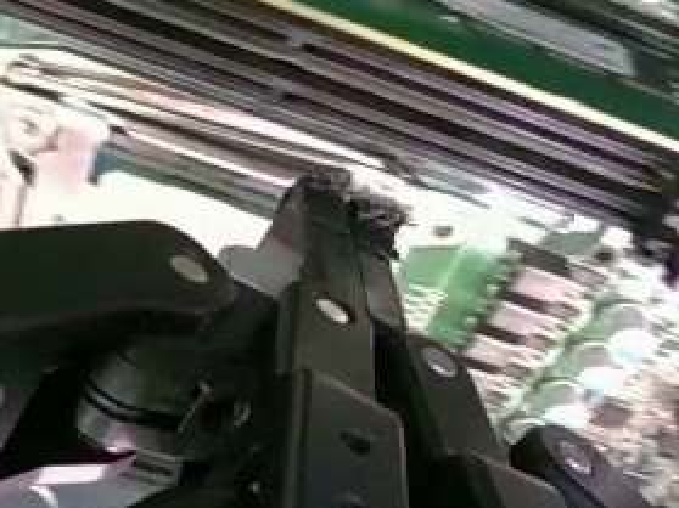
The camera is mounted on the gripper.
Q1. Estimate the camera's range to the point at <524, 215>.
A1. 19.0cm

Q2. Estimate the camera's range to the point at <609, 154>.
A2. 17.5cm

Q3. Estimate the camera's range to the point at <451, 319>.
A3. 20.9cm

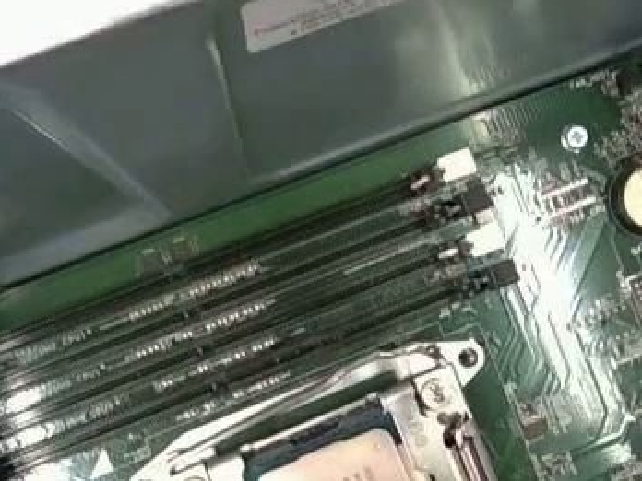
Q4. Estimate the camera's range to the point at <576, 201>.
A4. 20.7cm

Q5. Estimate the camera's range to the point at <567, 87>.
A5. 21.0cm

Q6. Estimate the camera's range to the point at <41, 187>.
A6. 13.2cm

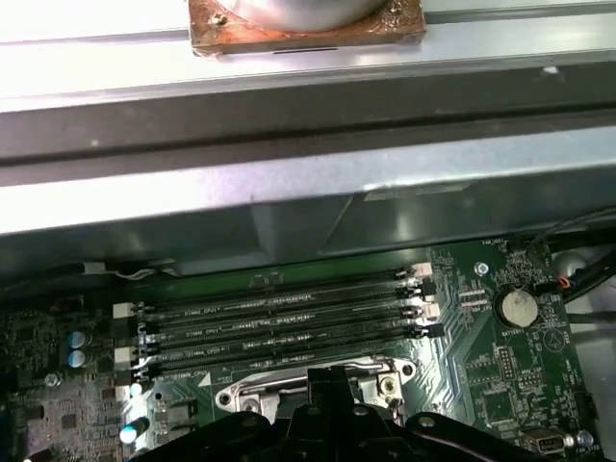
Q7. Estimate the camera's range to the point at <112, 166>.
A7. 5.7cm

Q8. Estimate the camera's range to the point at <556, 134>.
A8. 6.3cm

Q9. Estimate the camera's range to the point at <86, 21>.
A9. 24.4cm

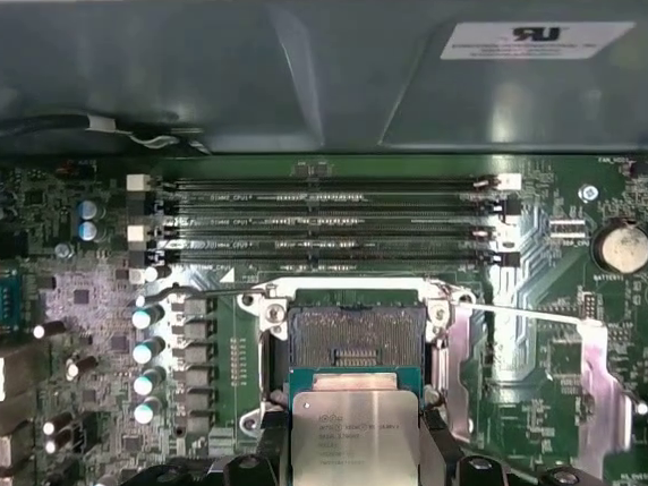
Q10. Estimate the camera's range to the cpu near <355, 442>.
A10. 14.9cm

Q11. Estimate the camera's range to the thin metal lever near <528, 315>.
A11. 19.0cm

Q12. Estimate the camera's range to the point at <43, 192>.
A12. 19.8cm

